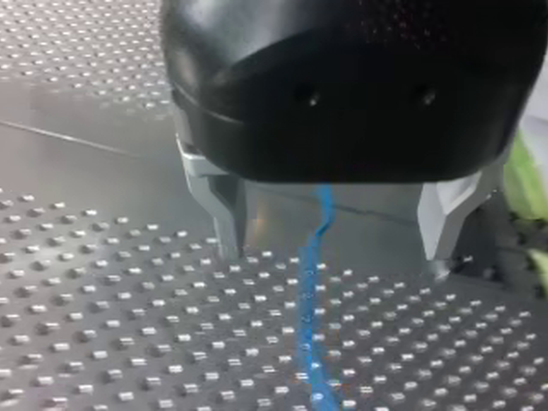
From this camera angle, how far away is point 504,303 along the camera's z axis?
383 mm

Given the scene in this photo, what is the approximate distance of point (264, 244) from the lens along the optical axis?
36.8 cm

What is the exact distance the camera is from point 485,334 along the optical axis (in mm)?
356

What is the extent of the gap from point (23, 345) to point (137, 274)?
7.3cm

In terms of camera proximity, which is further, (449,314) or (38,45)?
(38,45)

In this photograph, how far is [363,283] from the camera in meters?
0.363

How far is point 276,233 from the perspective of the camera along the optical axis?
1.241ft

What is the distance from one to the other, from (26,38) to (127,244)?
261mm

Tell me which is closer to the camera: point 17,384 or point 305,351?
point 17,384

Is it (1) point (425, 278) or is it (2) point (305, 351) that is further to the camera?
(1) point (425, 278)

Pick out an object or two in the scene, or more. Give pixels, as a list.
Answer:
- blue cable [310,291]

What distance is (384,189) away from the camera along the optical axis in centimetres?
45.1

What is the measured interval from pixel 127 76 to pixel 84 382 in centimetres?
29.9

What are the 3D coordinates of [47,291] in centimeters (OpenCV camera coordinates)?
(-12.8, 4.9, 29.9)

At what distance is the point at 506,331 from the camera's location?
1.196 ft

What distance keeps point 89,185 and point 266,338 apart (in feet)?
0.540

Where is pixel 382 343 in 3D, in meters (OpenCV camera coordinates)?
(0.070, 0.089, 0.329)

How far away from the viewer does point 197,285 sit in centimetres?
32.8
